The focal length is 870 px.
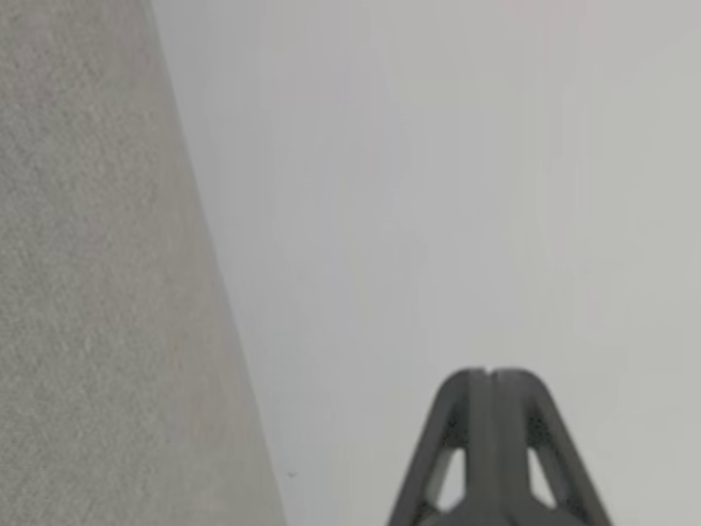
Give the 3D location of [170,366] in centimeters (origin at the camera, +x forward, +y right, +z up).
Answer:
(37.4, -7.3, -4.3)

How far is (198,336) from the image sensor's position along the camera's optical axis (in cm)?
41.9

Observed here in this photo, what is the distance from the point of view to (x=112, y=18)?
344mm

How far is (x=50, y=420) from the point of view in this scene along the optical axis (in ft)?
0.914

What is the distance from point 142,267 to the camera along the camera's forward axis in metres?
0.354

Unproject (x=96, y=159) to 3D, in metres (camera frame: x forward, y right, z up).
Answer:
(0.320, -0.088, 0.036)

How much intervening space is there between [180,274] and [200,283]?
0.112 ft

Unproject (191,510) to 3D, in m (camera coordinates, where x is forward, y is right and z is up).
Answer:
(0.393, -0.068, -0.108)

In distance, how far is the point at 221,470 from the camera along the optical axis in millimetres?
439

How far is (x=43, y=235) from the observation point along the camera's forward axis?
0.280m

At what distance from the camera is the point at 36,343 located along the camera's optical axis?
0.272 metres

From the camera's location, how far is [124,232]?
339 mm

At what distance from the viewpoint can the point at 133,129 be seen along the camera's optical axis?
35.5cm
